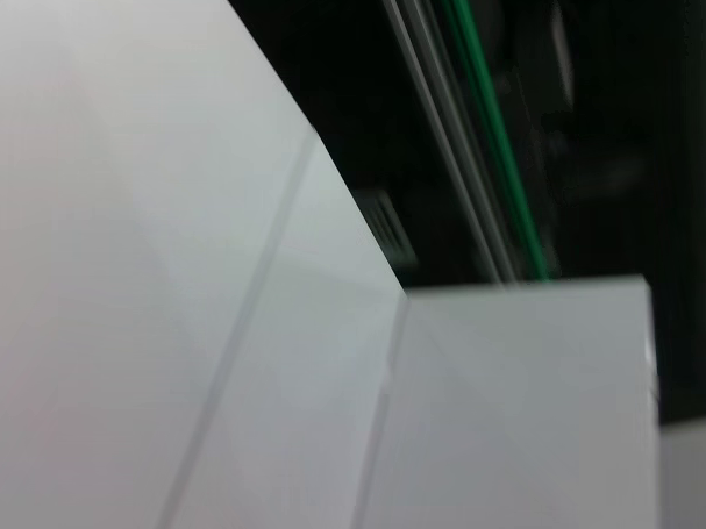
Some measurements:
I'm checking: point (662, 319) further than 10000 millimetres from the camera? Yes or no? No
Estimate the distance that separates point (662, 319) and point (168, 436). 3899 millimetres
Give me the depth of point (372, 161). 2998 millimetres
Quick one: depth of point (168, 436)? 720 millimetres
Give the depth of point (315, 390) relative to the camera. 985 millimetres
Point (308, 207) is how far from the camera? 1026 millimetres
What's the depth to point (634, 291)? 1130 millimetres
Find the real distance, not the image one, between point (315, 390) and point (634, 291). 533 millimetres
